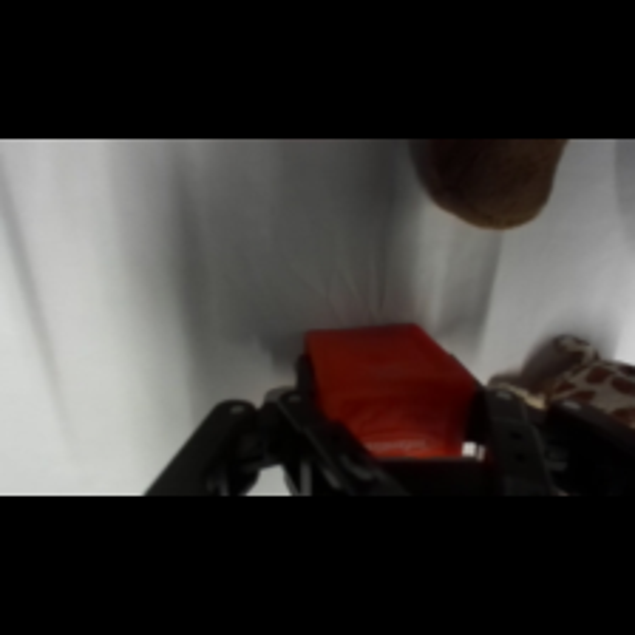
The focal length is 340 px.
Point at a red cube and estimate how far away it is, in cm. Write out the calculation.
Pixel: (384, 381)
Endpoints: (316, 391), (474, 391)
Size in pixels = 474 − 316 = 158 px
Physical size ≈ 5.4 cm
Depth = focal length × physical size / size in pixels = 340 × 5.4 / 158 = 11.6 cm
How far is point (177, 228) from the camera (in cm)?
13.9
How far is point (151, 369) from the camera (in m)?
0.158
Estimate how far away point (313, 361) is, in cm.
12.9
